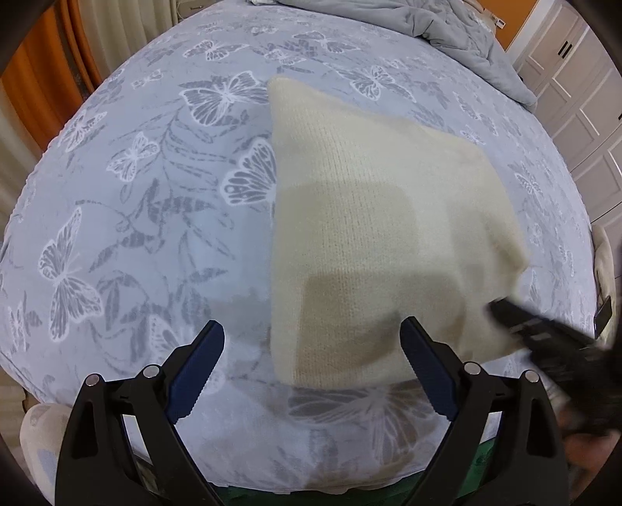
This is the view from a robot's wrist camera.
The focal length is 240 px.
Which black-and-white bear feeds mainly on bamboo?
The giant panda
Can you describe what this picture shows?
A wrist or gripper camera looks down at a cream knitted item on a bed with a pale patterned cover, with dark gripper jaws in the foreground and white panelled doors in the background.
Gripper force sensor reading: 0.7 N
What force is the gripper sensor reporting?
The gripper force sensor is reporting 0.7 N.
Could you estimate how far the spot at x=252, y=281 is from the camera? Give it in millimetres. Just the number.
180
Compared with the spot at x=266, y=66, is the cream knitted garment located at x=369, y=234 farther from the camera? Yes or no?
No
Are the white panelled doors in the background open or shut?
The white panelled doors are shut.
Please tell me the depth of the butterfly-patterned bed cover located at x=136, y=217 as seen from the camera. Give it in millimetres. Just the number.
178
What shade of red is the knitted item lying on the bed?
The knitted item isn't red; it is cream.
